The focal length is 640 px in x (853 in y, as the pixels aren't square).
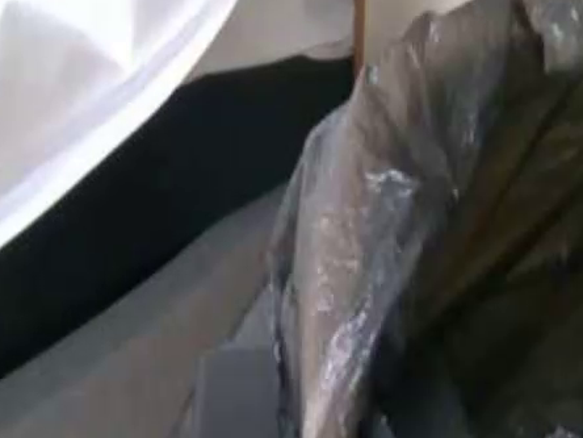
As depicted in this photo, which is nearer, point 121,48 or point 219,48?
point 121,48

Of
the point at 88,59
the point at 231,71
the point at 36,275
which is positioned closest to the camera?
the point at 88,59

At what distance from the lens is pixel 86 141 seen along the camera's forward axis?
16.90 inches

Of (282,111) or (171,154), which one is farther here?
(282,111)

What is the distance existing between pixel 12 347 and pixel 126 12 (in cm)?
22.7

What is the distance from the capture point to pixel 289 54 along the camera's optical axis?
0.613m

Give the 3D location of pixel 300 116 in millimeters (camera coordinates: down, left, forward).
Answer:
(-77, -7, 674)

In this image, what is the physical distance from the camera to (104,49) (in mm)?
426

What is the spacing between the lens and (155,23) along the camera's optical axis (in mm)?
442

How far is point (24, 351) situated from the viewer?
515mm

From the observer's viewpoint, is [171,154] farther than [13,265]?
Yes

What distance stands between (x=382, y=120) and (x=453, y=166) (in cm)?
1.6

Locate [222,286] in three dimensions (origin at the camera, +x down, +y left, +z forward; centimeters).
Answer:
(5.2, 7.2, 65.7)

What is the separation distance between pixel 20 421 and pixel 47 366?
0.041m

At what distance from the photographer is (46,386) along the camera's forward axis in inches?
20.92

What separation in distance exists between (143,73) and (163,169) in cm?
12.6

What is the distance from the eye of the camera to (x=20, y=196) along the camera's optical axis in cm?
41.1

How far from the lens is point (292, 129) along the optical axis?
0.672 metres

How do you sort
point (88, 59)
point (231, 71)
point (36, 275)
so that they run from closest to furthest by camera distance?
point (88, 59)
point (36, 275)
point (231, 71)

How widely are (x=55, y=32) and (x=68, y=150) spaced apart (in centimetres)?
5.7

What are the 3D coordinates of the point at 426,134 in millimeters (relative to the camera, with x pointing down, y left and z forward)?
(-13, -28, 139)

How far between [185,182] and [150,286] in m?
0.083

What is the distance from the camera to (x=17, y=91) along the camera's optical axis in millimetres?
399
